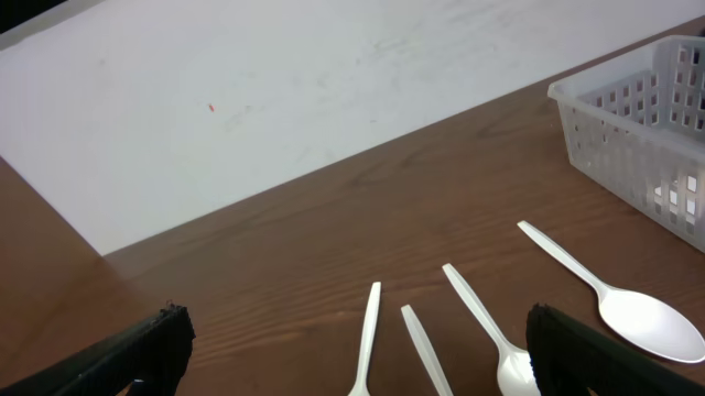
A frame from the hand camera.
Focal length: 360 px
1. After mirroring the image left-to-right, would the spoon located at 644,320 sit to the right or left of the white plastic utensil located at 422,342?
A) left
B) right
A
2. Scanning the photo from its left edge to its right, does the centre come before or after the white perforated basket located at 632,99?
A) before
B) after
A
3. Which side of the white plastic utensil located at 422,342 is the spoon located at 644,320 on, left or right?
A) right
B) left
A
4. After spinning the image a full circle, would the white perforated basket located at 632,99 lie right or left of centre?
A) left
B) right
B
